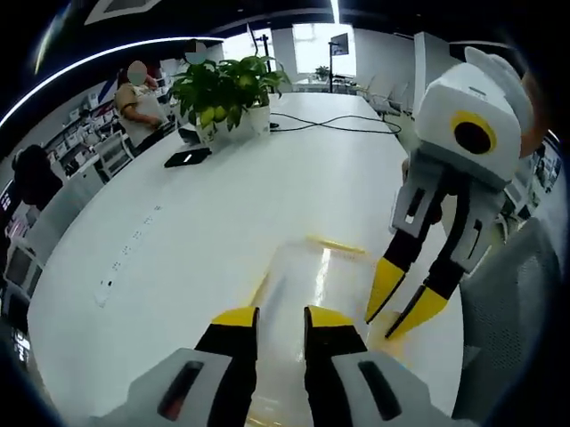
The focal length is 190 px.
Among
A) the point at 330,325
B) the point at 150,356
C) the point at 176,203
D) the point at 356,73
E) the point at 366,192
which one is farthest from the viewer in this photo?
the point at 356,73

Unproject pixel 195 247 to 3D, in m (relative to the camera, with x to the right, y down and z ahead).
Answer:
(-0.139, 0.044, 0.281)

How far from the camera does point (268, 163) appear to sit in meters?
0.449

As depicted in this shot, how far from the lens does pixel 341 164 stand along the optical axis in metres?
0.420

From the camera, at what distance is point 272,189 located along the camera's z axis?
0.369 metres

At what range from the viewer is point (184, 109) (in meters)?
0.476

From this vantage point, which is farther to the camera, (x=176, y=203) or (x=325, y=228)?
(x=176, y=203)

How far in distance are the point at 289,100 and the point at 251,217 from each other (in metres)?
1.136

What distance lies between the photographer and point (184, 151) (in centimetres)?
56.6

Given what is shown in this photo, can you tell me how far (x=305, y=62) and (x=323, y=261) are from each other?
550.6 centimetres

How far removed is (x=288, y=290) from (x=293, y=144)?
0.428 m

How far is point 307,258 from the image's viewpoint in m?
0.252

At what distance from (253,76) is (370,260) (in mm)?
546

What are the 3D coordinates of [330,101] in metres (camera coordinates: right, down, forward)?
(0.319, -0.766, 1.009)

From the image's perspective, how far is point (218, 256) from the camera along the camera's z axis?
0.875ft

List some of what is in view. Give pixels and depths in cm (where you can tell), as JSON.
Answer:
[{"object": "clear plastic container", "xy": [307, 271]}, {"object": "black phone", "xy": [187, 157], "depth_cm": 52.8}, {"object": "long white table", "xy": [178, 231], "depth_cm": 31.0}, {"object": "person", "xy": [138, 102]}, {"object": "potted green plant", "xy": [227, 89], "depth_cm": 42.7}]

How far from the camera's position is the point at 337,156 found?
17.68 inches

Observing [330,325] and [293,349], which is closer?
[330,325]
